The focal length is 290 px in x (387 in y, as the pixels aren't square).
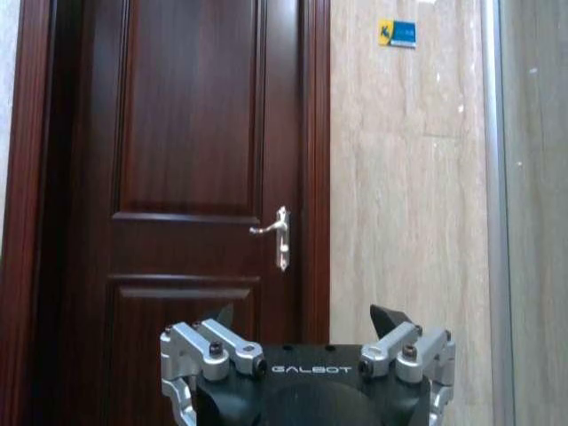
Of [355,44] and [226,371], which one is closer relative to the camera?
[226,371]

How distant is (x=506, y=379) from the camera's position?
2.728 ft

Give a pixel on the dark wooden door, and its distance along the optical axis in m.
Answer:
[177,194], 0.890 m

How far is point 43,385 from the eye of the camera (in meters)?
0.762

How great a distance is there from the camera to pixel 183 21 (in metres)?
0.924

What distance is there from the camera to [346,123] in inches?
34.33

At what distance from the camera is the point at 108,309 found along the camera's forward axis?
84.4 centimetres

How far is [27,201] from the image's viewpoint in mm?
735

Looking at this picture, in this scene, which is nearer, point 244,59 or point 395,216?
point 395,216

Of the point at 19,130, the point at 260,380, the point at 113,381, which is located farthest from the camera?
the point at 113,381

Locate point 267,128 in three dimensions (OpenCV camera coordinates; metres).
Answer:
(-0.074, -0.217, 0.937)

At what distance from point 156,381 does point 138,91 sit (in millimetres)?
661

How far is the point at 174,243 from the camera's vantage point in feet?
2.885

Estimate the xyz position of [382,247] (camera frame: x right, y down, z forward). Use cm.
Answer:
(27.3, 6.5, 85.6)

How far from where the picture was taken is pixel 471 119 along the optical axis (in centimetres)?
92.4

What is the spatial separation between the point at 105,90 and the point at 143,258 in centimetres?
40.5

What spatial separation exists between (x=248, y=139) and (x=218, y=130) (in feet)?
0.310

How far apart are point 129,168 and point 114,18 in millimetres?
360
